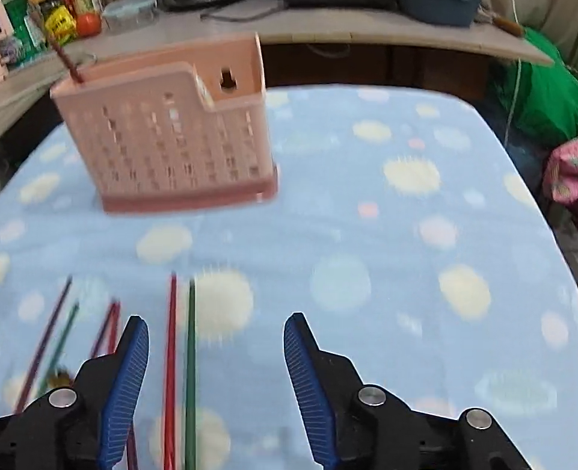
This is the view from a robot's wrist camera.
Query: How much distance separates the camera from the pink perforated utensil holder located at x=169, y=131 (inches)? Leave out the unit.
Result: 11.4
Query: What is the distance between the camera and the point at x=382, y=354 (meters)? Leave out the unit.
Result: 0.241
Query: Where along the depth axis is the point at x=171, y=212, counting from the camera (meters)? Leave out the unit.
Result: 0.348
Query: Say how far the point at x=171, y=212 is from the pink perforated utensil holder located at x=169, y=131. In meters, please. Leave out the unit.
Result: 0.088
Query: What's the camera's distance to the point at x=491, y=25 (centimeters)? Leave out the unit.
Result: 75.4
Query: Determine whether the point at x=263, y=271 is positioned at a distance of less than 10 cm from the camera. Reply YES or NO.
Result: NO
